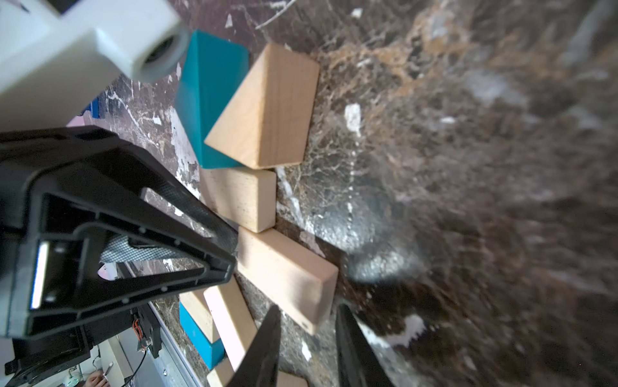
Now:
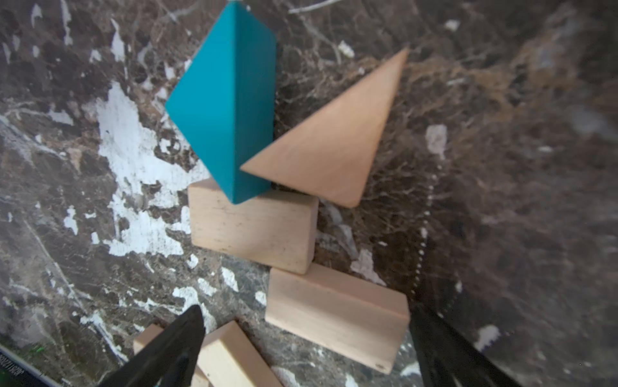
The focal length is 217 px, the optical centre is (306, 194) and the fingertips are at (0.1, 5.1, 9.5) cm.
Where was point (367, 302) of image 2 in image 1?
[294, 263]
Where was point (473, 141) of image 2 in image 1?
[382, 117]
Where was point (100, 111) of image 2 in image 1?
[171, 115]
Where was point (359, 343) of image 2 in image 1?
[293, 301]
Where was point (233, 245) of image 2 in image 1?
[219, 206]
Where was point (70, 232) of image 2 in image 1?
[159, 197]
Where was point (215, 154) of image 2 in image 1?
[196, 133]
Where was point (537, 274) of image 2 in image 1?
[456, 261]
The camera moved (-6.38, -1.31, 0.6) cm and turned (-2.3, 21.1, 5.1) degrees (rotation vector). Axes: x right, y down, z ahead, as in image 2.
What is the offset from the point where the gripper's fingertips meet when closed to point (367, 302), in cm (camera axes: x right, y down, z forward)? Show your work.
In image 1: (294, 263)
Lens distortion: small
Corrected for the turn = (294, 263) rotated by (2.3, -21.1, -5.1) degrees = (216, 264)
Parallax in x = 216 − 367 = -151 px
Pixels from centre = 216 − 306 = -90 px
Depth = (focal length × move right − pixels from centre × move ahead) ÷ parallax = (217 × (-6.38) − (-90) × 0.6) ÷ (-151) = (-1384.46 − (-54)) ÷ (-151) = -1330.46 ÷ (-151) = 8.8 cm
Right of the camera ≈ 2.5 cm
Down from the camera ≈ 4.1 cm
From the fingertips = (right, down, depth) − fingertips = (2.5, 4.1, 8.8) − (0.1, 5.1, 9.5) = (2.4, -1.0, -0.7) cm
If I closed now, would that point be between the fingertips? maybe
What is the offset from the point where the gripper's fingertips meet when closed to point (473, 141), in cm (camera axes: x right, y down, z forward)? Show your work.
In image 1: (382, 117)
Lens distortion: small
Corrected for the turn = (382, 117) rotated by (2.3, -21.1, -5.1) degrees = (293, 108)
Parallax in x = 293 − 473 = -180 px
Pixels from centre = 293 − 306 = -13 px
Depth = (focal length × move right − pixels from centre × move ahead) ÷ parallax = (217 × (-6.38) − (-13) × 0.6) ÷ (-180) = (-1384.46 − (-7.8)) ÷ (-180) = -1376.66 ÷ (-180) = 7.6 cm
Right of the camera ≈ 5.9 cm
Down from the camera ≈ -1.7 cm
From the fingertips = (right, down, depth) − fingertips = (5.9, -1.7, 7.6) − (0.1, 5.1, 9.5) = (5.8, -6.8, -1.9) cm
If I closed now, would that point be between the fingertips? no
